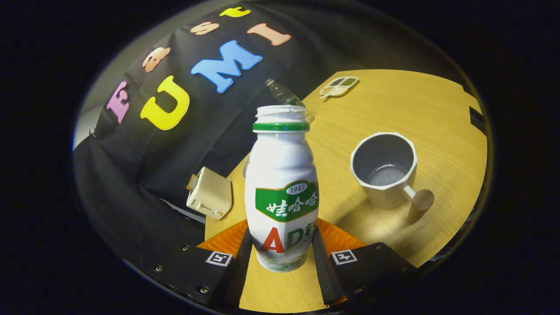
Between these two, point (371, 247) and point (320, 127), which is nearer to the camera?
point (371, 247)

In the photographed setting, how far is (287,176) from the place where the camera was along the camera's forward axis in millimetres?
82

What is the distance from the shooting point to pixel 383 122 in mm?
265

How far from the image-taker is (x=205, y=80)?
53.9cm

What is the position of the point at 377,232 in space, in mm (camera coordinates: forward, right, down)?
(158, 140, 120)

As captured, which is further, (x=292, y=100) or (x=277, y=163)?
(x=292, y=100)

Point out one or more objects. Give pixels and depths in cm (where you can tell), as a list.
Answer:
- small white divided tray (339, 85): 48.1 cm
- small square black-and-white marker (218, 258): 6.1 cm
- table (393, 109): 25.8 cm
- white faceted cup (385, 168)
- clear plastic water bottle (284, 92)

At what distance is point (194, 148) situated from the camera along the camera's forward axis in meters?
0.669

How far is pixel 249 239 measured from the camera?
0.105m

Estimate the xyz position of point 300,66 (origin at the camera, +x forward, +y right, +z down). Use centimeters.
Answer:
(66.3, 9.2, -65.7)

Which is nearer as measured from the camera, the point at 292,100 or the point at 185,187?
the point at 292,100

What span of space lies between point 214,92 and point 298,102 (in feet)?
1.575

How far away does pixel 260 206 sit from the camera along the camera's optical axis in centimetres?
8.9

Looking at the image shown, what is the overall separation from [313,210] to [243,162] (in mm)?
622

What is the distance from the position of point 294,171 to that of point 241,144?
72.7 cm

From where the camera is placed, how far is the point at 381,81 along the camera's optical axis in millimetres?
338

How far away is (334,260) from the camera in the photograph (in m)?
0.062

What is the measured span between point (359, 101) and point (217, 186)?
0.584 meters
